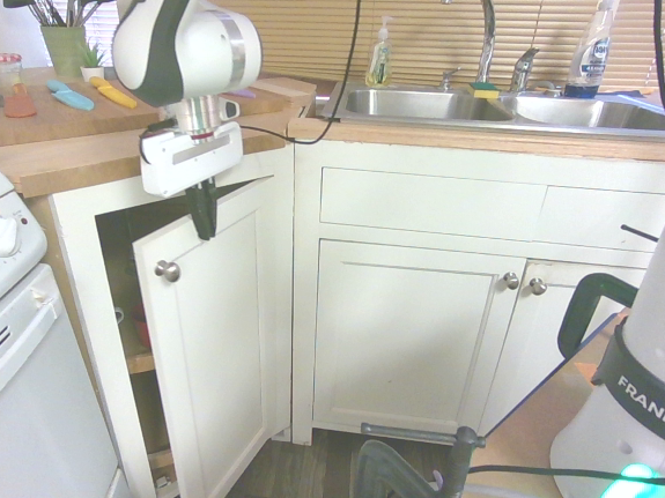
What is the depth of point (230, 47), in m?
0.513
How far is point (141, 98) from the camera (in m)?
0.497
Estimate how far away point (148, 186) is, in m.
0.600
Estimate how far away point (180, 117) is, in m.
0.606
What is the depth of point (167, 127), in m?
0.604
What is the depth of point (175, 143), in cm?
60.3
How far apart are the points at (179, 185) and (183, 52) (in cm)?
20.2
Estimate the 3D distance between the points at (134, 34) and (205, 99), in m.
0.162
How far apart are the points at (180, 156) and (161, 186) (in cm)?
5.6
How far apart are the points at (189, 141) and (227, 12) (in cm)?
17.9
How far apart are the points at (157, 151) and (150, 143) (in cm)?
1.6
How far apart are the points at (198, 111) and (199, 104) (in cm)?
0.9
